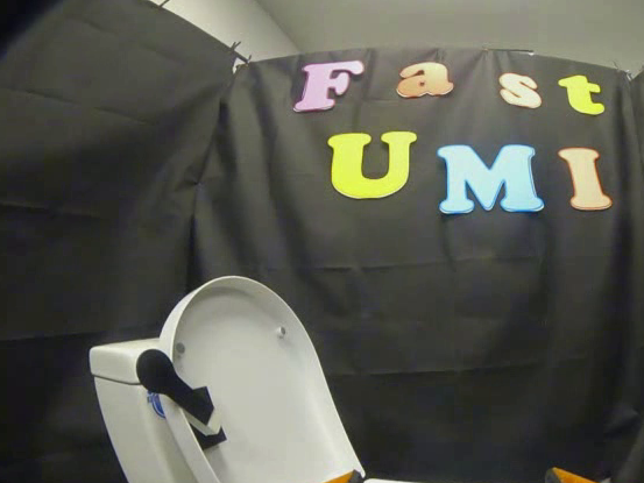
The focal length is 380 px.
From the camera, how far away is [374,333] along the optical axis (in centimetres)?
113.0

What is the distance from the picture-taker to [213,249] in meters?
1.293

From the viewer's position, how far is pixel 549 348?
97.7 centimetres

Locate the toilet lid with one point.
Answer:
(256, 396)

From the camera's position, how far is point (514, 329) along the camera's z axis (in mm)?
1021

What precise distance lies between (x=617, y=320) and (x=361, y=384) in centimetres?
88.0

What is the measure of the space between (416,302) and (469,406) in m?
0.416

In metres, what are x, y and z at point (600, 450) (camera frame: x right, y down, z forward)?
(0.886, 0.800, 0.831)

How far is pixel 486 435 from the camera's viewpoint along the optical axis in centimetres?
96.0

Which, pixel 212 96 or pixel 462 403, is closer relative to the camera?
pixel 462 403

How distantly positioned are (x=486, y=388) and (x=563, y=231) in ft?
2.106

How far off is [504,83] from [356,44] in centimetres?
72.7

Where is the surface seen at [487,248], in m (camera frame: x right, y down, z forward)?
(0.507, 0.016, 1.106)

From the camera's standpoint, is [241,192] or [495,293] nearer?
[495,293]

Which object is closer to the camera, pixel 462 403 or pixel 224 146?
pixel 462 403

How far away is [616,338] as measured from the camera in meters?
0.914

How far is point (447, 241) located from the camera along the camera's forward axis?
1.144 m

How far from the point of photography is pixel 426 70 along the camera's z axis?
1341 mm
